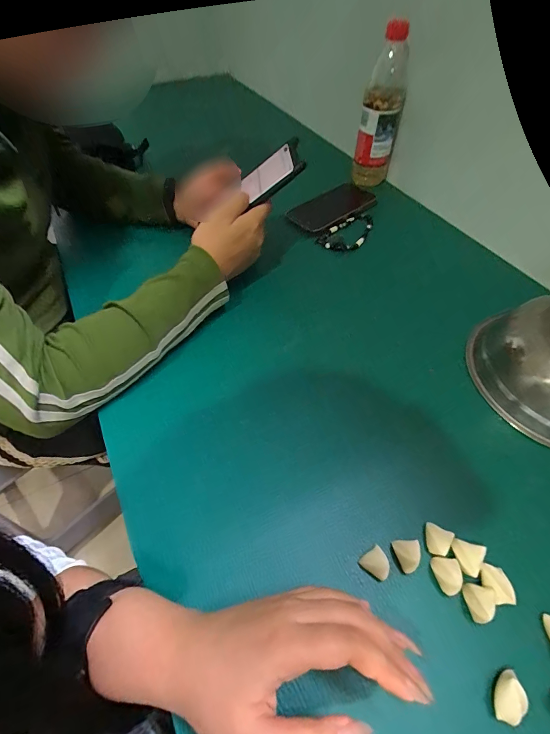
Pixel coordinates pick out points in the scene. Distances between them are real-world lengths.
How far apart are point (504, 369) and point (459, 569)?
0.230 meters

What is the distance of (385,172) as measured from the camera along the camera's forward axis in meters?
0.652

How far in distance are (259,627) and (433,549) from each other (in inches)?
6.31

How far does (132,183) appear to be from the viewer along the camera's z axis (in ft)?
1.791

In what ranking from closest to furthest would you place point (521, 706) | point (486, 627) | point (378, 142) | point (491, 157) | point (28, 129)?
point (521, 706) → point (486, 627) → point (28, 129) → point (378, 142) → point (491, 157)

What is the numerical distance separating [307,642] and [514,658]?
0.561ft

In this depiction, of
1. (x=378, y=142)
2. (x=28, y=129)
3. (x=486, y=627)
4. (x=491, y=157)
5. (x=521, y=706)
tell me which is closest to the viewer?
(x=521, y=706)

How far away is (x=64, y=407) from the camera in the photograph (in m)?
0.344

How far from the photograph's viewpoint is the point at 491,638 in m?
0.264

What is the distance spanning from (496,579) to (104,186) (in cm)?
66.1

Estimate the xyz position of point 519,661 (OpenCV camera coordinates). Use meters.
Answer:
(0.176, 0.213, 0.255)

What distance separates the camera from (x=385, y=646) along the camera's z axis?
213mm

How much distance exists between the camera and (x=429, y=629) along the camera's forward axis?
0.887 feet

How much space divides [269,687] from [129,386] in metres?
0.296

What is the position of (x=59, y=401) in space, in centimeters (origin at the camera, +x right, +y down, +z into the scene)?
(-20.8, 3.4, 34.1)

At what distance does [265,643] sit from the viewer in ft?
0.691

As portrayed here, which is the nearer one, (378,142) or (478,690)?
(478,690)

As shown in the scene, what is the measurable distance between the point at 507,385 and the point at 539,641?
0.241 meters

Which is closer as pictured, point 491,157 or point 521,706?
point 521,706

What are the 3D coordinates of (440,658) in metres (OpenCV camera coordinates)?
(0.122, 0.214, 0.259)

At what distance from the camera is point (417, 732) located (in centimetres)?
23.6

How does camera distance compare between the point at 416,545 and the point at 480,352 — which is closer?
the point at 416,545

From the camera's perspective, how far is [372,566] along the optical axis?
11.15 inches
